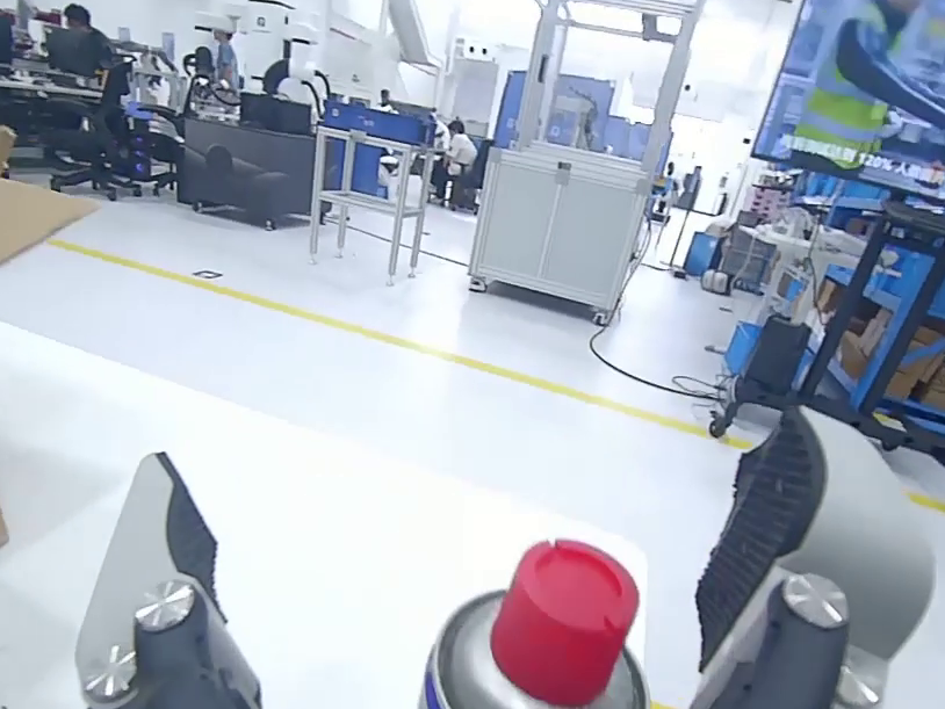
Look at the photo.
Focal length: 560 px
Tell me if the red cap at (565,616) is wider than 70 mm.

nope

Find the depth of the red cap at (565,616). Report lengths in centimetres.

14

